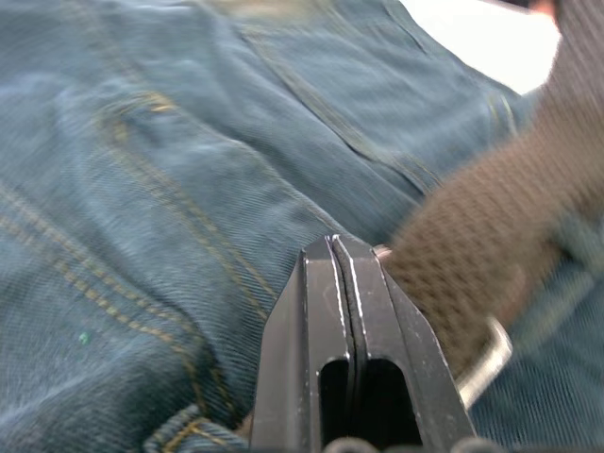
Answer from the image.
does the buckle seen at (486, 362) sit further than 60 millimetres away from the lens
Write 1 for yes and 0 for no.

1

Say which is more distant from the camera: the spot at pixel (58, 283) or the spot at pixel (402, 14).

The spot at pixel (402, 14).

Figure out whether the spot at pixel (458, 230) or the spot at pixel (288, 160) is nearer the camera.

The spot at pixel (458, 230).

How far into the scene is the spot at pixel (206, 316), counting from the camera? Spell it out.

Ninety millimetres.

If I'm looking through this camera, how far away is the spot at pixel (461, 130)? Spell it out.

One hundred ninety-eight millimetres.

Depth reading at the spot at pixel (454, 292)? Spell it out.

Eighty-three millimetres.

